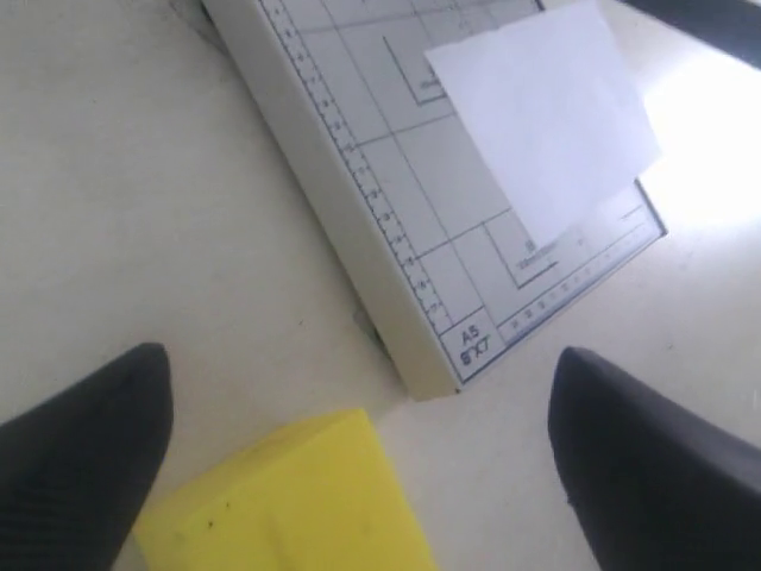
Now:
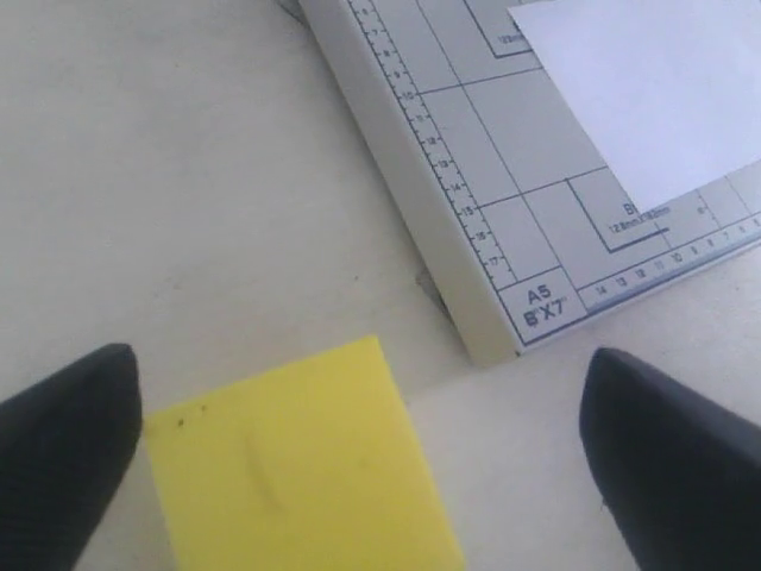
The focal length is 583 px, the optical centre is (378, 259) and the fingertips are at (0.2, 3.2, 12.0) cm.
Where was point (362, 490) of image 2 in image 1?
[372, 553]
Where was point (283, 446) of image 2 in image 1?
[302, 528]
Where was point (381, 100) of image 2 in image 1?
[323, 151]
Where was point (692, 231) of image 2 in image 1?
[574, 262]
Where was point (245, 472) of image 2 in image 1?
[274, 560]
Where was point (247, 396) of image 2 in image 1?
[265, 486]
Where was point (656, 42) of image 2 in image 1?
[540, 84]
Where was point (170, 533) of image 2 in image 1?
out of view
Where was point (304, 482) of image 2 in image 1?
[325, 557]
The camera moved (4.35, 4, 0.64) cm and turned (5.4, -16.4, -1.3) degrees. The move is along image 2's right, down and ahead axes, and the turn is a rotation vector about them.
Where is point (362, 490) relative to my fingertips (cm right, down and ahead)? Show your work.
Match in image 1: (372, 553)
Lens distortion: small
With the camera's turn undone = (372, 553) rotated by (-5.4, 16.4, 1.3) degrees = (540, 641)
Parallax in x = 540 − 362 = 178 px
Pixels from centre = 540 − 378 = 162 px
Depth = (focal length × move right − pixels from centre × move ahead) / parallax = (583 × 4.35 − 162 × 0.64) / 178 = (2536.05 − 103.68) / 178 = 2432.37 / 178 = 13.7 cm
Right of the camera = (x − centre x) × depth / focal length = (362 − 378) × 13.7 / 583 = -0.4 cm
Down from the camera = (y − centre y) × depth / focal length = (490 − 259) × 13.7 / 583 = 5.4 cm
Offset = (right, down, depth) − fingertips = (-0.4, 5.4, 13.7) − (0.2, 3.2, 12.0) = (-0.6, 2.2, 1.7) cm
Between the fingers? no
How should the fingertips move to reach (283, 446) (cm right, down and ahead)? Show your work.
Match in image 1: (302, 528)
Lens distortion: small
With the camera's turn undone = (302, 528) rotated by (-5.4, 16.4, 1.3) degrees = (463, 599)
Parallax in x = 463 − 283 = 180 px
Pixels from centre = 463 − 378 = 85 px
Depth = (focal length × move right − pixels from centre × move ahead) / parallax = (583 × 4.35 − 85 × 0.64) / 180 = (2536.05 − 54.4) / 180 = 2481.65 / 180 = 13.8 cm
Right of the camera = (x − centre x) × depth / focal length = (283 − 378) × 13.8 / 583 = -2.2 cm
Down from the camera = (y − centre y) × depth / focal length = (446 − 259) × 13.8 / 583 = 4.4 cm
Offset = (right, down, depth) − fingertips = (-2.2, 4.4, 13.8) − (0.2, 3.2, 12.0) = (-2.4, 1.2, 1.8) cm
Between the fingers? maybe
